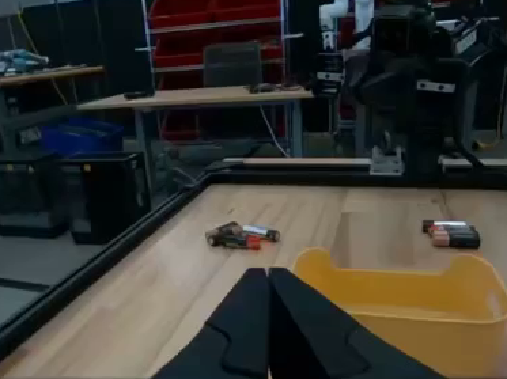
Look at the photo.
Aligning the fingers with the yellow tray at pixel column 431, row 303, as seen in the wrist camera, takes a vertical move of 146 mm down.
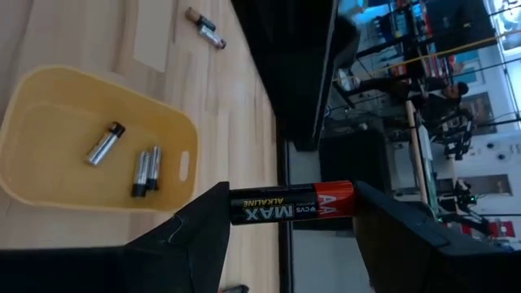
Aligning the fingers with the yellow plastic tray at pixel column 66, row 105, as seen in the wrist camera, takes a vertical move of 9 mm up.
